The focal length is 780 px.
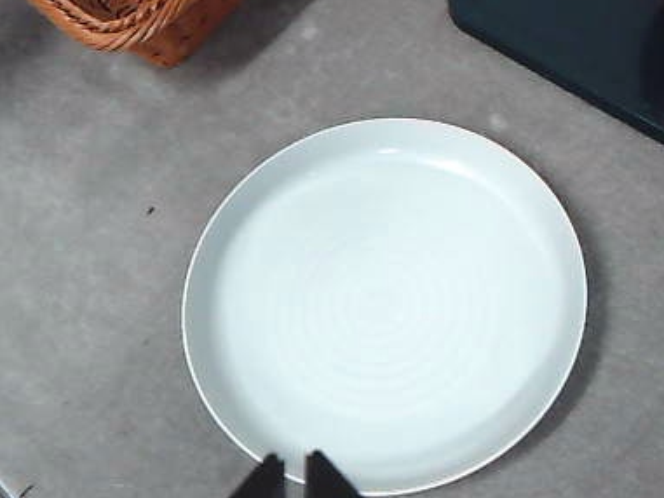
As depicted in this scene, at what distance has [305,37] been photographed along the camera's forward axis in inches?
17.78

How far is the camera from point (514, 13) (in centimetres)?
42.4

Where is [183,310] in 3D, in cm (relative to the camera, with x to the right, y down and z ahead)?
(-7.2, 3.0, 37.6)

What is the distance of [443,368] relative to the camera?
1.157 ft

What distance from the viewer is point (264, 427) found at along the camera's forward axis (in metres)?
0.354

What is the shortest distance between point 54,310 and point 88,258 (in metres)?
0.033

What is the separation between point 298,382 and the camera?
0.363 m

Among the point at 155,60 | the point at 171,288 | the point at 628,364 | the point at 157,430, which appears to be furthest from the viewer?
the point at 155,60

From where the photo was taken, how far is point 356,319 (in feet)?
1.217

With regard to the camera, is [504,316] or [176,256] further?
[176,256]

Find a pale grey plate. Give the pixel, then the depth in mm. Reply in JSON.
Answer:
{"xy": [382, 302], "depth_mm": 372}

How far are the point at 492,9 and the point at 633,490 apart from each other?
0.821ft

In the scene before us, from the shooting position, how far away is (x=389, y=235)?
1.264ft

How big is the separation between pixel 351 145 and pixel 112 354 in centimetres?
16.2

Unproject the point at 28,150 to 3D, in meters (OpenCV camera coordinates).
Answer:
(-0.180, -0.058, 0.462)

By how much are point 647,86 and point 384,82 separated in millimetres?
129

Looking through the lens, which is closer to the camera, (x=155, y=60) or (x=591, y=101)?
(x=591, y=101)

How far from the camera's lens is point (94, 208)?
0.435m
